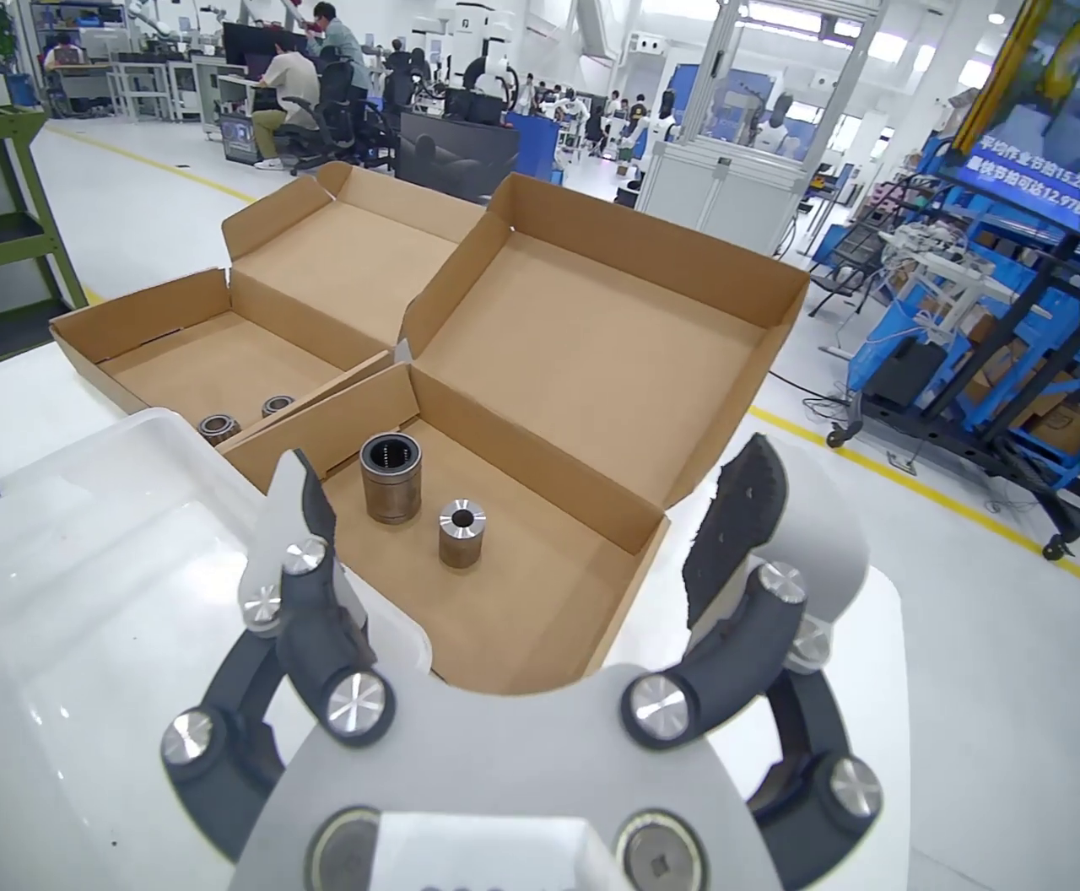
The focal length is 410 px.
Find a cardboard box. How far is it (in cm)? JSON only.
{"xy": [332, 258], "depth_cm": 55.6}
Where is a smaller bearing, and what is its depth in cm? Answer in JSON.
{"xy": [215, 428], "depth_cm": 41.4}
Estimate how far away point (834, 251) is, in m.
2.998
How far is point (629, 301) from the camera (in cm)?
41.3
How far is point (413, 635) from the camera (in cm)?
21.7
